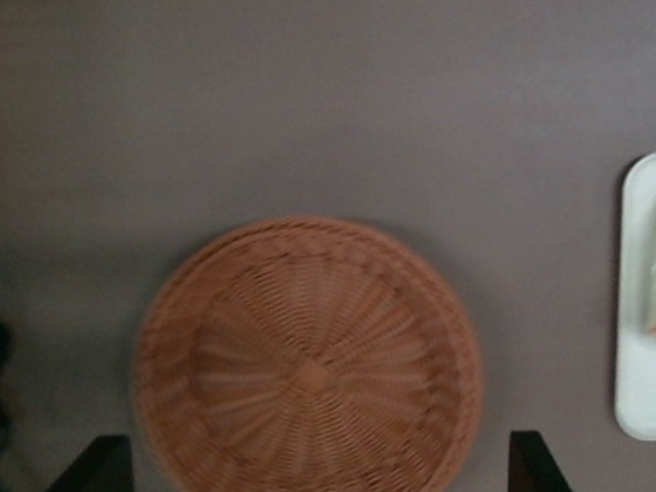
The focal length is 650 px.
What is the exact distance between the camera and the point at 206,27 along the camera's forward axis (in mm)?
567

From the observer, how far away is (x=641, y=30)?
0.523 m

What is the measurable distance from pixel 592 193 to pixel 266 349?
0.325m

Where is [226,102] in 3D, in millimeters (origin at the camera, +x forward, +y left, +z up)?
(576, 87, 127)

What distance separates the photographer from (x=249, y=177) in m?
0.584

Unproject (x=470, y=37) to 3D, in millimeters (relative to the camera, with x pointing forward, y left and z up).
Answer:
(542, -124, 181)

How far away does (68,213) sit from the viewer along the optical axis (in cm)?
60.9

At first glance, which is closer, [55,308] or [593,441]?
[593,441]

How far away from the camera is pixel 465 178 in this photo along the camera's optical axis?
0.562 meters

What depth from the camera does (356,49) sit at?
1.821ft

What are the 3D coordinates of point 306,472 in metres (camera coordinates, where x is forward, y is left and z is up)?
(0.613, 0.018, -0.210)

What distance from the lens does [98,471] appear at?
132 millimetres

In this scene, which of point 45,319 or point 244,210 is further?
point 45,319

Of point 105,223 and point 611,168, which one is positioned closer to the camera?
point 611,168

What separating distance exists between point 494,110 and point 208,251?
0.273 m

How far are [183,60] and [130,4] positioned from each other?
65mm

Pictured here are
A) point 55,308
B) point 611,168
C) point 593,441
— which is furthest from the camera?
point 55,308

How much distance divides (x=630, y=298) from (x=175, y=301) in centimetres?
40.2

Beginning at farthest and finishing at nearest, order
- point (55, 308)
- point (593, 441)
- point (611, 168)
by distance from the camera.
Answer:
point (55, 308), point (593, 441), point (611, 168)

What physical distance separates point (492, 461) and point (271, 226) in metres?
0.304

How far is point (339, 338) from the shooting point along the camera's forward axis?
58.6cm

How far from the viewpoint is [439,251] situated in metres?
0.575

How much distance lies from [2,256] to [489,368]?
45.6cm
